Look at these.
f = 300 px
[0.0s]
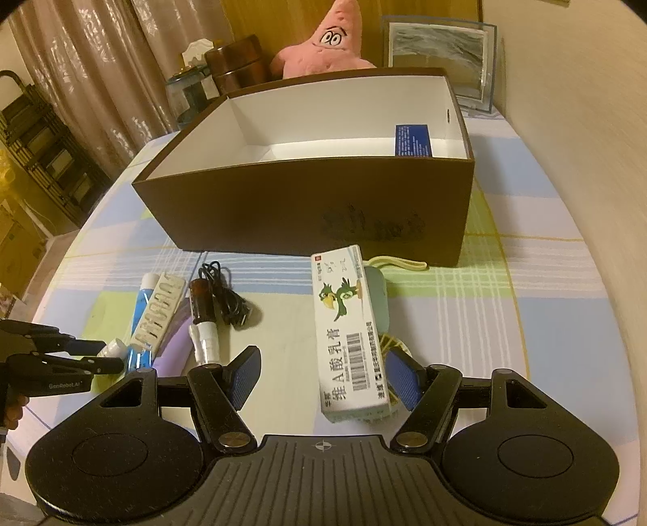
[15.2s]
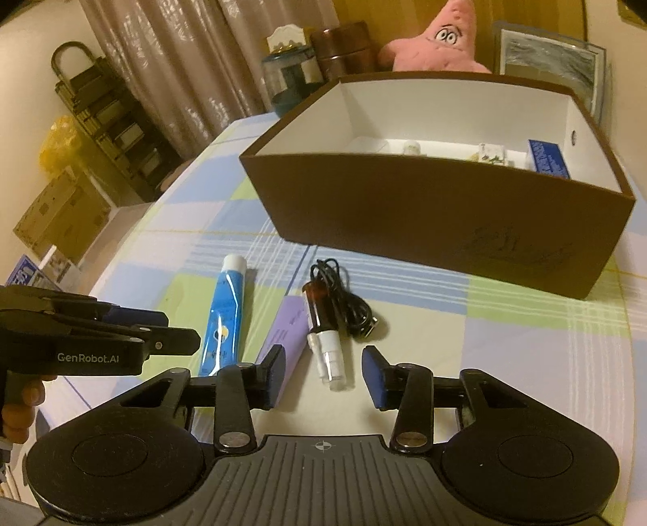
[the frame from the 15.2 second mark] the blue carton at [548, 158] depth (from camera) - 0.230m
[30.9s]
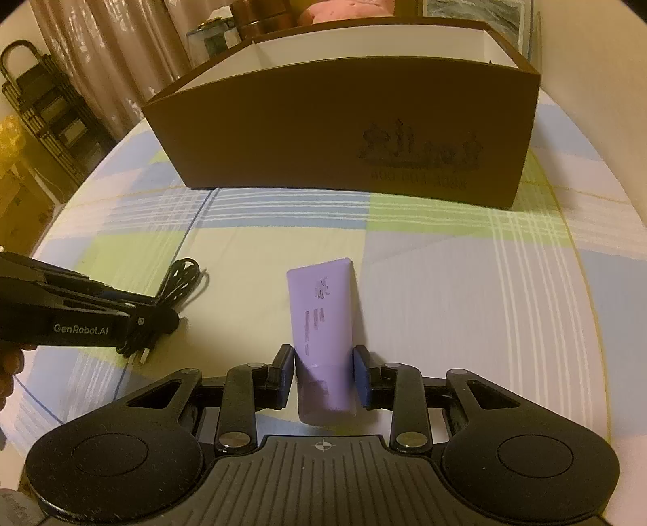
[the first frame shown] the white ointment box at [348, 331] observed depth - 0.192m
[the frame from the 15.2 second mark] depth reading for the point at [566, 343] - 0.189m
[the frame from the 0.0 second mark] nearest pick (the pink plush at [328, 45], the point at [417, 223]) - the point at [417, 223]
